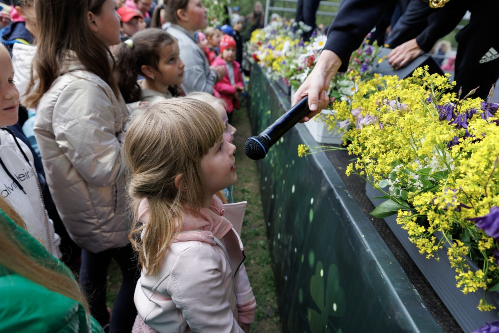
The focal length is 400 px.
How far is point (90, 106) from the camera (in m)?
0.986
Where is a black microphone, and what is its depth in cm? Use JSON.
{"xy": [276, 130], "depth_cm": 85.5}
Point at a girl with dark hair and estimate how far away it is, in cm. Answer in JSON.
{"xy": [149, 66], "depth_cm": 138.1}
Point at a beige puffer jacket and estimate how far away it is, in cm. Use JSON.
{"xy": [84, 157], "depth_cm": 99.7}
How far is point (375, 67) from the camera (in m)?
1.327
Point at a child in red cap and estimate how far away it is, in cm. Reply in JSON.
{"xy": [230, 75], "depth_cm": 283.7}
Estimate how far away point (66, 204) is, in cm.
107.6
